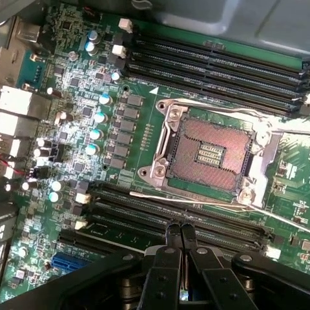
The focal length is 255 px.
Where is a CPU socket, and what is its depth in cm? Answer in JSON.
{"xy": [211, 156], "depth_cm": 20.1}
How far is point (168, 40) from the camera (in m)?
0.201
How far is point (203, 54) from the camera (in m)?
0.199
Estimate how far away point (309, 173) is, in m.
0.197
